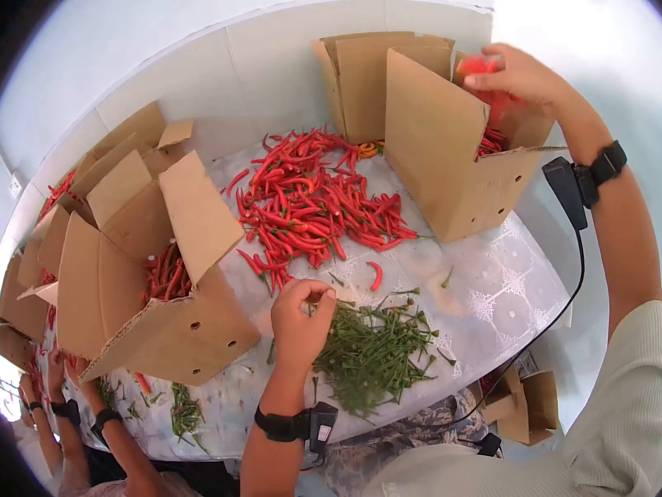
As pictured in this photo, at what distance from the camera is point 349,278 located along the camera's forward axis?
40.7 cm

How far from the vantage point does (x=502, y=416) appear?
2.271 ft

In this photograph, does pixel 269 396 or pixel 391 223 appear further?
pixel 391 223

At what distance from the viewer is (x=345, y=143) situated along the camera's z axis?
0.567 m

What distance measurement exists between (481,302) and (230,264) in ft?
1.459

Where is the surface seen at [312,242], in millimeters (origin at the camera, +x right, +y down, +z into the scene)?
(-31, -10, 421)

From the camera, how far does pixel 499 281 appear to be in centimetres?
36.0

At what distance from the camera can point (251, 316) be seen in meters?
0.393

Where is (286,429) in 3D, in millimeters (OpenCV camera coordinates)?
(-60, 216, 246)

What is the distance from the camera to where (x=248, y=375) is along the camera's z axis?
0.340 metres

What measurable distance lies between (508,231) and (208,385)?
1.999 ft

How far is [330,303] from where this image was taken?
0.305 metres

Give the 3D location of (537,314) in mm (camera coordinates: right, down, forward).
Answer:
(348, 112, 316)

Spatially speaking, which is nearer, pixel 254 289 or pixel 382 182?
pixel 254 289

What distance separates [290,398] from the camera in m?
0.255

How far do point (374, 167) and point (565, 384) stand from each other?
3.871 feet

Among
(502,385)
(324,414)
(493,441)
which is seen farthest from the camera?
(502,385)

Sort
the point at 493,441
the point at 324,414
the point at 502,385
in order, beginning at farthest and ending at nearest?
the point at 502,385 > the point at 493,441 > the point at 324,414

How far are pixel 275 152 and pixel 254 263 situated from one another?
0.264m

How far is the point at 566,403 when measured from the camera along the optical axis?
1.944ft

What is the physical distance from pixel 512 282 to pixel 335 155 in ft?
1.527

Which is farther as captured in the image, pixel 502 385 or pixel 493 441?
pixel 502 385

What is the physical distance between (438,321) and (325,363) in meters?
0.178
